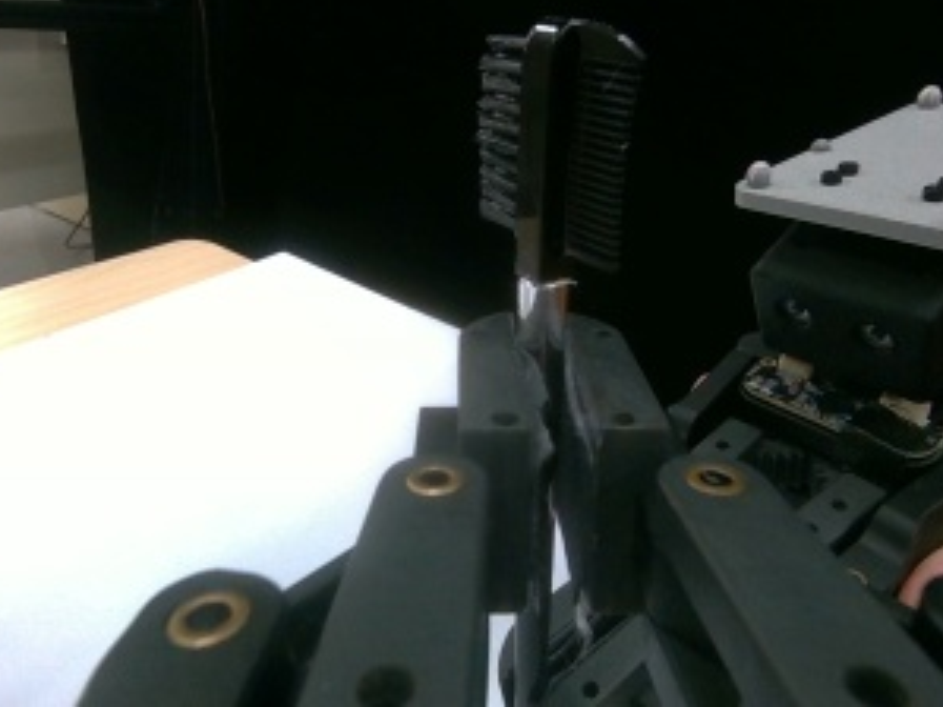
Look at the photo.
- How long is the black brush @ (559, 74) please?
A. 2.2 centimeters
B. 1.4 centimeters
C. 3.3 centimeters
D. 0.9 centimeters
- C
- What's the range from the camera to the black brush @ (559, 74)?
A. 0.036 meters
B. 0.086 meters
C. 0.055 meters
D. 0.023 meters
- B
